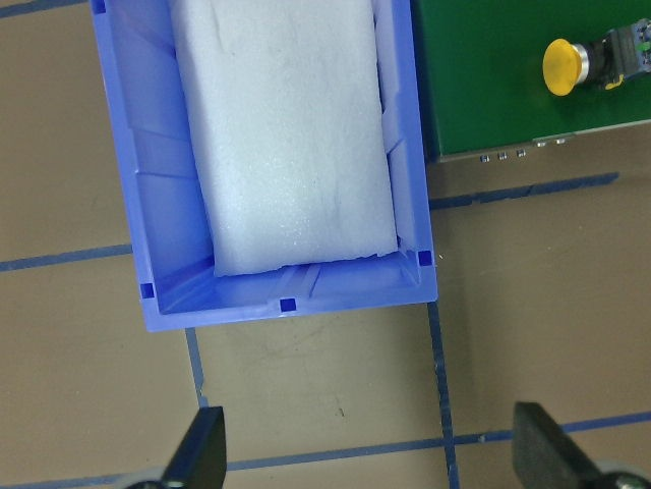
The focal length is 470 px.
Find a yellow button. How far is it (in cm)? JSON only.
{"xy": [561, 61], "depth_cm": 33.9}
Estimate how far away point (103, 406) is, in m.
0.481
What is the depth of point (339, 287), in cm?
33.9
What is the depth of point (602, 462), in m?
0.468
